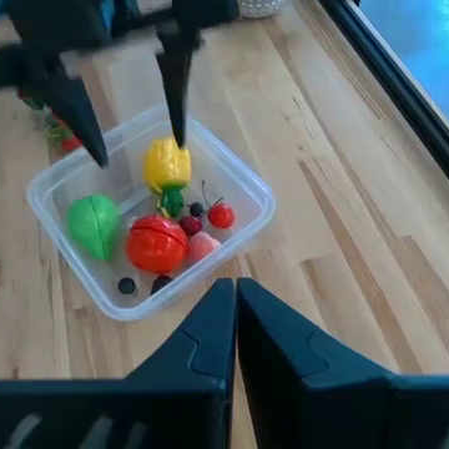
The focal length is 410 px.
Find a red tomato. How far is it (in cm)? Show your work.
Location: (157, 243)
Opposite edges: (129, 232), (182, 258)
Size in the image = √((182 - 129)² + (258 - 232)²) = 59 px
True size ≈ 5.1 cm
Depth = focal length × true size / size in the image = 410 × 5.1 / 59 = 35.4 cm
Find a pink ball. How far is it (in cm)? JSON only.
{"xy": [205, 243], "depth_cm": 37.6}
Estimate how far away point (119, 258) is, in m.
0.39
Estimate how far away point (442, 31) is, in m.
1.69
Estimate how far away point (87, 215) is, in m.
0.37
